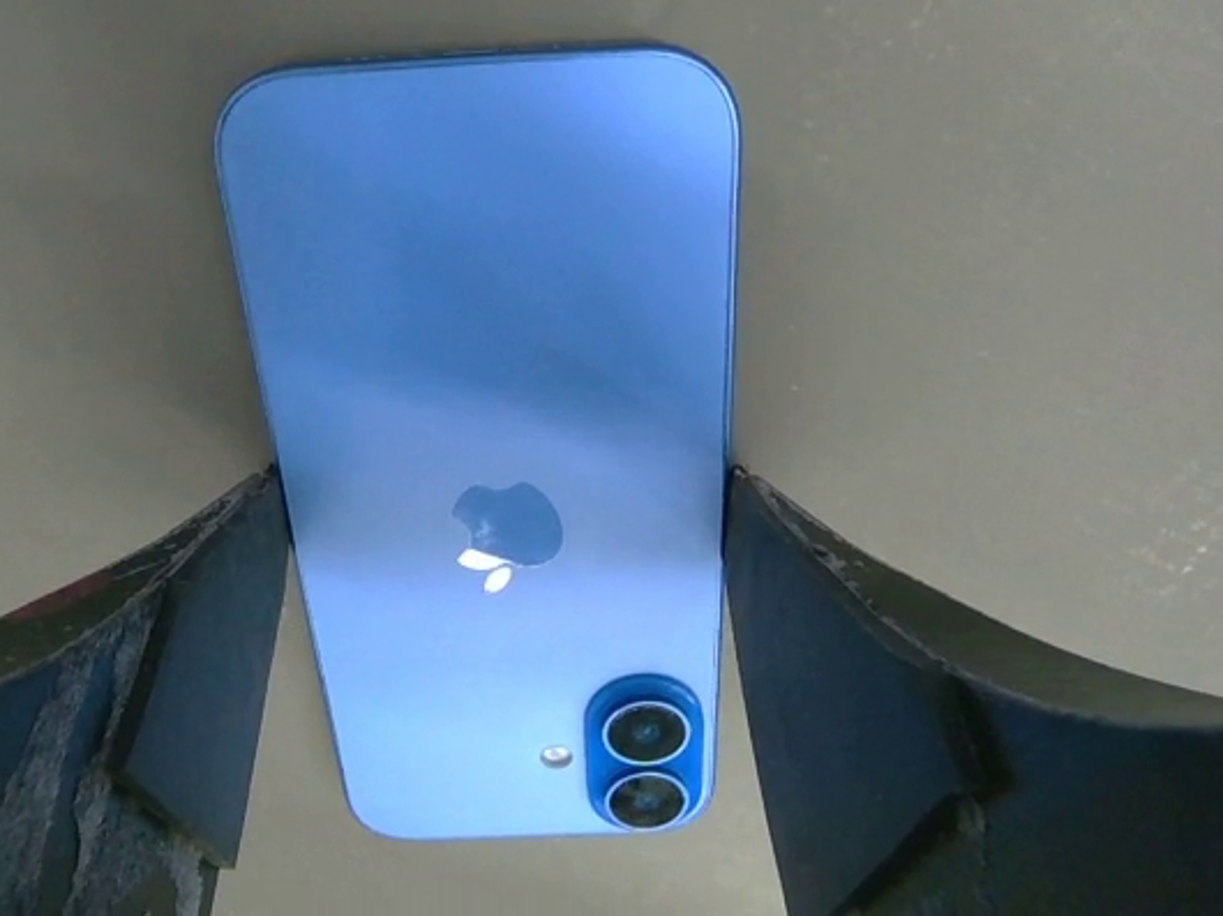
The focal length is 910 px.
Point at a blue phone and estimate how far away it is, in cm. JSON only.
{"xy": [485, 241], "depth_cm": 12.6}
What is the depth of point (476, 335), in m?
0.132
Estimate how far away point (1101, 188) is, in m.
0.130
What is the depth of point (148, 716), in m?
0.087
